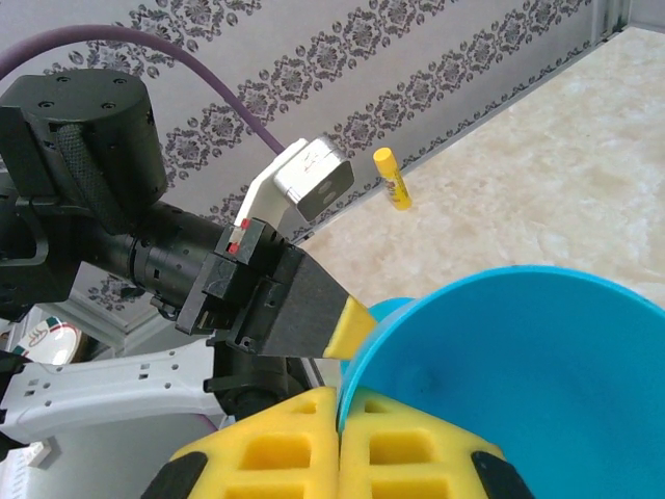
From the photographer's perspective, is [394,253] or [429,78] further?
[429,78]

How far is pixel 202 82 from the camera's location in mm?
536

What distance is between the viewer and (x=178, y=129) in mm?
561

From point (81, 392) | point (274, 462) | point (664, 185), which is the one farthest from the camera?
point (664, 185)

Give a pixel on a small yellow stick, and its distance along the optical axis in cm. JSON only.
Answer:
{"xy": [392, 177], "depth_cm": 57.5}

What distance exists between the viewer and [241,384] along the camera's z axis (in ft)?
1.223

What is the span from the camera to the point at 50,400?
0.371 metres

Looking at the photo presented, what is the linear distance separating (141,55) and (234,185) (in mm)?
216

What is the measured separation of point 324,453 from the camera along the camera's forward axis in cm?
6.4

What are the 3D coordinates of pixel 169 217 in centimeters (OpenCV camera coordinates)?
(-9.8, -2.2, 24.5)

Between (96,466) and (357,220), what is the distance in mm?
516

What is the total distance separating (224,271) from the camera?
0.662 feet

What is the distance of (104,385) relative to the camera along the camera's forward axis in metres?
0.378

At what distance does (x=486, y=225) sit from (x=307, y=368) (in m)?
0.304

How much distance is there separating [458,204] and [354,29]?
28.6 cm

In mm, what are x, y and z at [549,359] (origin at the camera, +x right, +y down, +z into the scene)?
(63, 30, 117)

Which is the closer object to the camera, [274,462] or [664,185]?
[274,462]

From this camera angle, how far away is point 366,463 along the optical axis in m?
0.061

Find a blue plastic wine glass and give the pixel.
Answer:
(520, 364)
